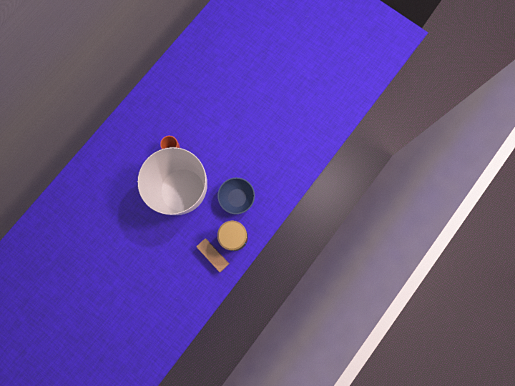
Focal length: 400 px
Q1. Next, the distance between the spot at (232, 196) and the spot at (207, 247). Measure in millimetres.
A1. 157 mm

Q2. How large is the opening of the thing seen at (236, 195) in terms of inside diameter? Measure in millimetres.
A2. 94 mm

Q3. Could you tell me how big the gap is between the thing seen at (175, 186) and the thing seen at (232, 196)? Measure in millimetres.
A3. 32 mm

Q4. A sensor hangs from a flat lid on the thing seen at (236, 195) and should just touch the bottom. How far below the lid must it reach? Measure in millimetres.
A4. 41 mm

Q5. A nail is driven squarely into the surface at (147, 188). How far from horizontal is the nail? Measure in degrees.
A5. 8°

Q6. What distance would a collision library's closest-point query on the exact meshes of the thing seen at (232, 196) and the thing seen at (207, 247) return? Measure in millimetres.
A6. 91 mm

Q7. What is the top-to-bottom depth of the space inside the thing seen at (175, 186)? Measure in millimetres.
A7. 140 mm

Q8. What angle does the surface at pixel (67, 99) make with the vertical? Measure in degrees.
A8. 0°

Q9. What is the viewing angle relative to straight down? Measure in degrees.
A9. 10°

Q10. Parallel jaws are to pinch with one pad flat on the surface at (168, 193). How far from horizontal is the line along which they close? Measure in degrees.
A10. 90°

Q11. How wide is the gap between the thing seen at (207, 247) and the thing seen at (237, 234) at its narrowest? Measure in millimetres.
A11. 21 mm

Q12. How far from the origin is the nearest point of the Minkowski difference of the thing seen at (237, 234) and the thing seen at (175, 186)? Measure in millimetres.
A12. 79 mm

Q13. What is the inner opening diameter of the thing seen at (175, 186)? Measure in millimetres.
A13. 165 mm

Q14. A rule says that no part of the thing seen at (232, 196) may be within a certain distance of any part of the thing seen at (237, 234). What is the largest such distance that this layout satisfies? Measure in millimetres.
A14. 23 mm

